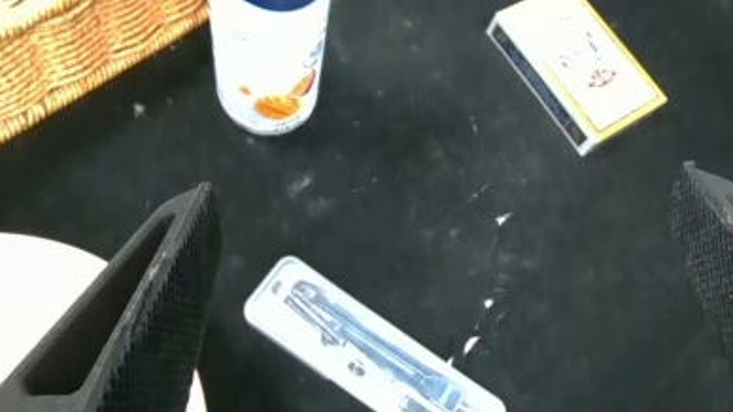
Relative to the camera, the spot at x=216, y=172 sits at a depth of 307 mm.
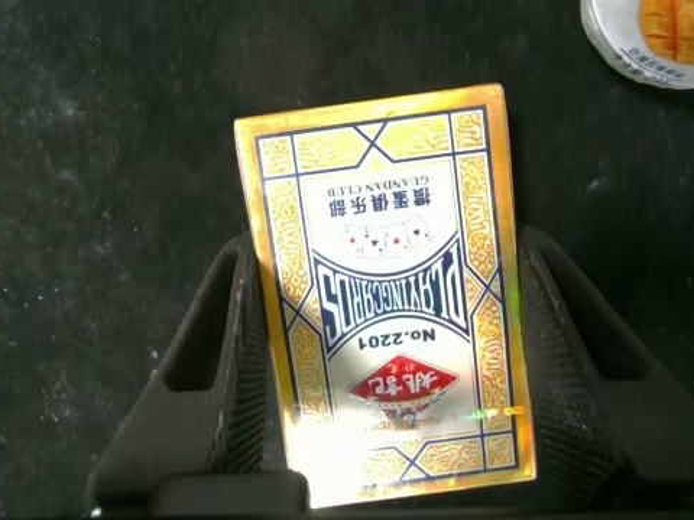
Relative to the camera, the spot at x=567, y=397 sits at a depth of 90 mm.
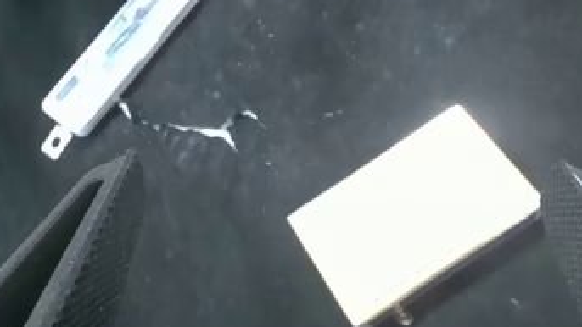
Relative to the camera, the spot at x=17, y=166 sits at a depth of 353 mm.
